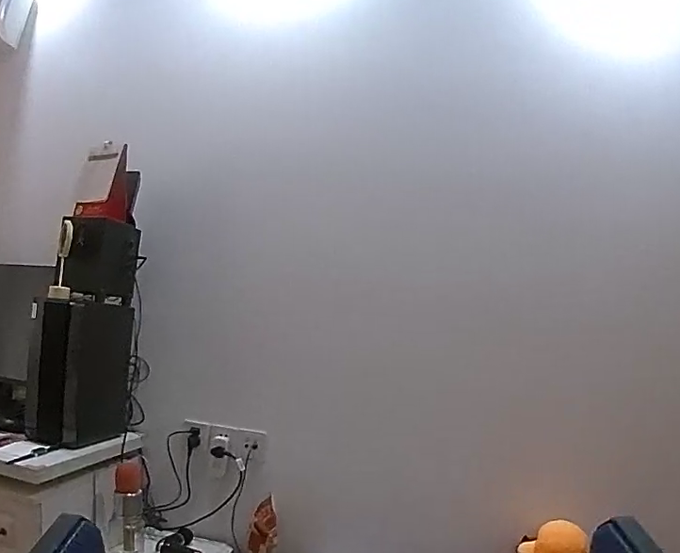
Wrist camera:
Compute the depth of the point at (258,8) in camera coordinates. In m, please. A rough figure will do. The camera is 1.7 m from the point at (258,8).
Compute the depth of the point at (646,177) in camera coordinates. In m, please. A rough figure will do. The camera is 1.5 m from the point at (646,177).
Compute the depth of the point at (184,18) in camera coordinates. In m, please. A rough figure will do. The camera is 1.8 m from the point at (184,18).
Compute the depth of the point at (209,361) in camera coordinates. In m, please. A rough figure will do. The camera is 1.6 m from the point at (209,361).
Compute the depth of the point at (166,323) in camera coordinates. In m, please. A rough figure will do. The camera is 1.6 m from the point at (166,323).
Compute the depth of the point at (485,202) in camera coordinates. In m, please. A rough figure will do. The camera is 1.6 m from the point at (485,202).
